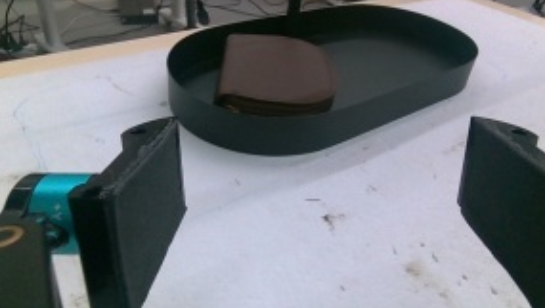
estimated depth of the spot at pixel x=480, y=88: 37.4 cm.
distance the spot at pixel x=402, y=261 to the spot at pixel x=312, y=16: 28.2 cm.
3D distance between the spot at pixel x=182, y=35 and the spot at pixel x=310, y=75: 21.6 cm.
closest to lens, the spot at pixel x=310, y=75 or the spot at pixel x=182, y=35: The spot at pixel x=310, y=75.
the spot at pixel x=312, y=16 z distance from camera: 41.4 cm.
